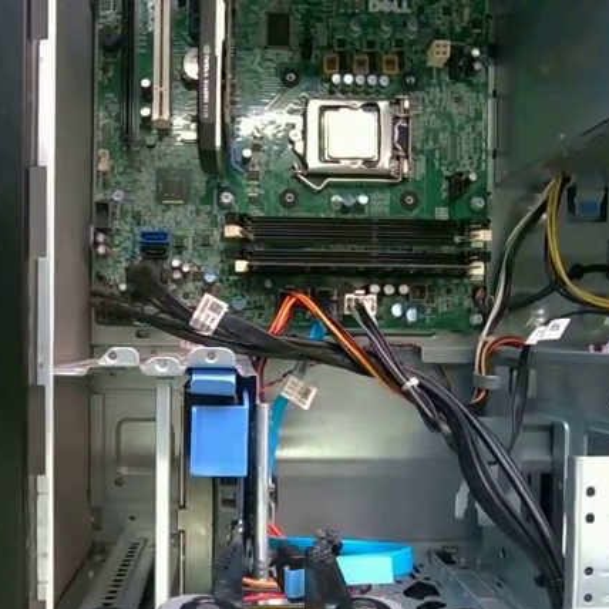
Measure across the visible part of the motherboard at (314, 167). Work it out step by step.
Physical size ≈ 24.2 cm
Edges: (97, 167), (487, 167)
Apparent size = 487 - 97 = 390 px
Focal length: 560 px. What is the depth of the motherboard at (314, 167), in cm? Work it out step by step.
Depth = focal length × physical size / apparent size = 560 × 24.2 / 390 = 34.7 cm
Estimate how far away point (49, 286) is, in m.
0.196
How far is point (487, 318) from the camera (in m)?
0.349
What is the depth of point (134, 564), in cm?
31.2
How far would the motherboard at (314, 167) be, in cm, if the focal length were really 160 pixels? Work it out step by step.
Depth = focal length × physical size / apparent size = 160 × 24.2 / 390 = 9.9 cm
